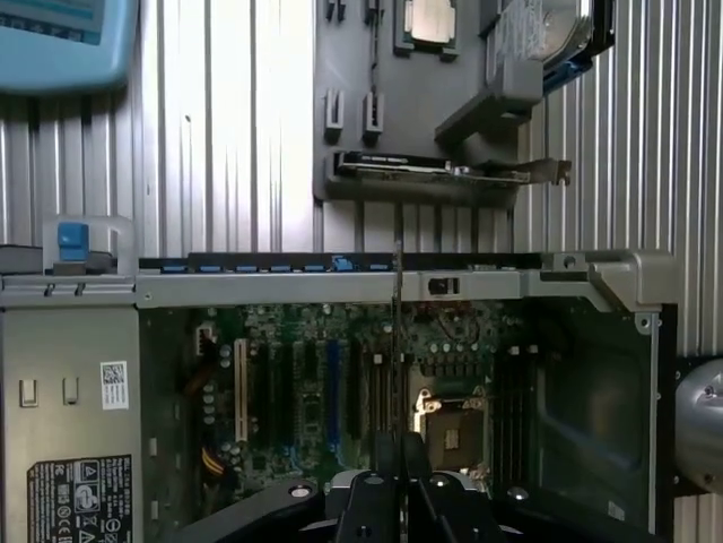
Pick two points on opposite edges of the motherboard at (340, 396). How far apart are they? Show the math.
Real span ≈ 28.2 cm
Edge pixels: (194, 412), (494, 381)
Apparent span = sqrt((494 - 194)^2 + (412 - 381)^2) = 302 px
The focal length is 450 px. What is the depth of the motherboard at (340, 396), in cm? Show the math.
Depth = focal length * real span / apparent span = 450 * 28.2 / 302 = 42.0 cm
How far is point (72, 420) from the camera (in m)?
0.232
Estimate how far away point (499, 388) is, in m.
0.439
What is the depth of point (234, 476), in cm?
33.7
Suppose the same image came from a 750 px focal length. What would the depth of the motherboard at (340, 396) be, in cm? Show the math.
Depth = focal length * real span / apparent span = 750 * 28.2 / 302 = 70.0 cm
